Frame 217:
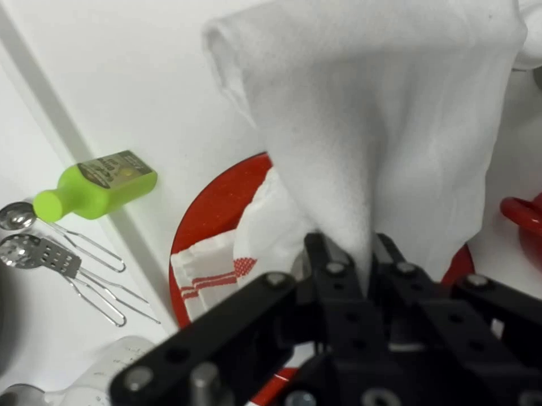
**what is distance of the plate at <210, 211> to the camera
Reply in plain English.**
Roughly 33.3 cm from the viewpoint.

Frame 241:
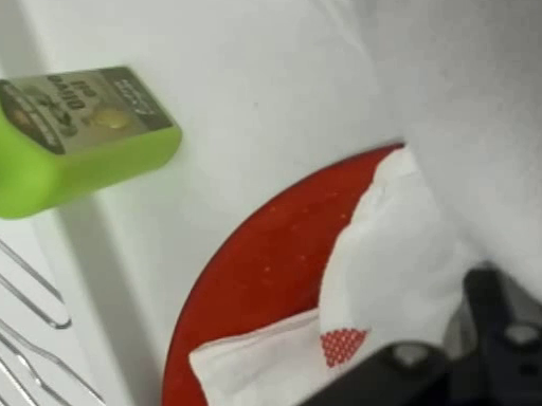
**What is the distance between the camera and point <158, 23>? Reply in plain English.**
It's about 30.9 cm away.

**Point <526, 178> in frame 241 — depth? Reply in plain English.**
Its depth is about 14.7 cm.

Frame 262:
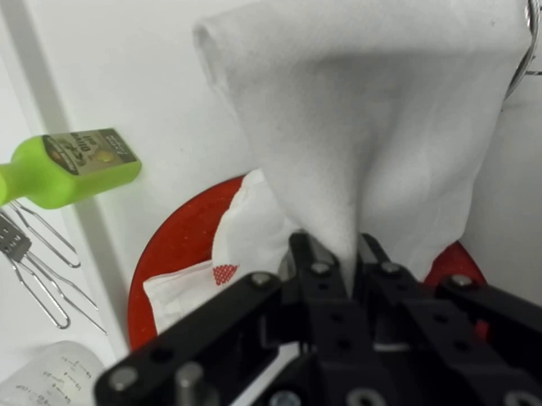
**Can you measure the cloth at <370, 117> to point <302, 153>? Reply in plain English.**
I get 3.4 cm.

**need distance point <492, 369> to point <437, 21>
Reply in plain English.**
Around 13.9 cm.

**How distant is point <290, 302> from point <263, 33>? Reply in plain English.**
roughly 9.9 cm

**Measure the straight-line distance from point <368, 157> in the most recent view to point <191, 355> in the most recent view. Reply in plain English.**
I'd say 12.0 cm.

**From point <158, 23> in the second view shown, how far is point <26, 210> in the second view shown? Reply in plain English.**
Approximately 9.7 cm.

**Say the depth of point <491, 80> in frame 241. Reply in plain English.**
It's 14.9 cm away.

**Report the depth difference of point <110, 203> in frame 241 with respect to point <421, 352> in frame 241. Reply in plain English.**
About 22.0 cm.

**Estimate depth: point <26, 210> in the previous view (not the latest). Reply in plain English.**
It's about 25.0 cm away.

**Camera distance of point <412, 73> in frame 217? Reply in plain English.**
I'd estimate 17.0 cm.

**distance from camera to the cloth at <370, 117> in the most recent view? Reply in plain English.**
I'd say 17.8 cm.

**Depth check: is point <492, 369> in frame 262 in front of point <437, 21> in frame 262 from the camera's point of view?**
Yes.

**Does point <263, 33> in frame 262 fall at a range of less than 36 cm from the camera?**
Yes.

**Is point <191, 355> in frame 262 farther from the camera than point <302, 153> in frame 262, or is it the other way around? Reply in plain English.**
point <302, 153> in frame 262

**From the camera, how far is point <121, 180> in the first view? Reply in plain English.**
About 32.2 cm from the camera.

